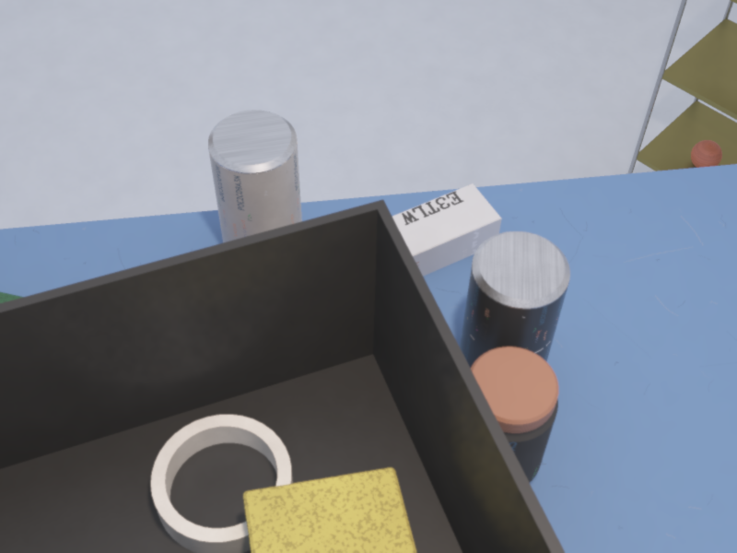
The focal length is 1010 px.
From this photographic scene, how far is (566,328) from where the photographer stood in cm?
79.3

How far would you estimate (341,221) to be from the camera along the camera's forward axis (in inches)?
25.05

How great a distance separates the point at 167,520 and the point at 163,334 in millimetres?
122

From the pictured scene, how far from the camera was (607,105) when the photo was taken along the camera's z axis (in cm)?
233.7

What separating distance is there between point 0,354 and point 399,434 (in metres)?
0.280

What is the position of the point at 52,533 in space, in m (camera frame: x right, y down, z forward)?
(-0.214, 0.173, 0.680)

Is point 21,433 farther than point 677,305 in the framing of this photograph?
No

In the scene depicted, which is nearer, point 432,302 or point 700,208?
point 432,302

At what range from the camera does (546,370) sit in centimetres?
65.0

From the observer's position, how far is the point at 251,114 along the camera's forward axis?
0.760 metres

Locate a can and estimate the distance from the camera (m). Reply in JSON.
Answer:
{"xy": [254, 173], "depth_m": 0.730}

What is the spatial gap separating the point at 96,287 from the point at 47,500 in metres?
0.185

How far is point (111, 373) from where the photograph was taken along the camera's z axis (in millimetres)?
671

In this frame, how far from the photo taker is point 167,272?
61.3 centimetres

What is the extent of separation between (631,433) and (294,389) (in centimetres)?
25.0

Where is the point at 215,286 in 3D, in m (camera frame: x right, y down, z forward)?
(-0.097, 0.006, 0.640)

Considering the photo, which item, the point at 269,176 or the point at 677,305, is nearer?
the point at 269,176

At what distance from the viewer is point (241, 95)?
7.685 feet
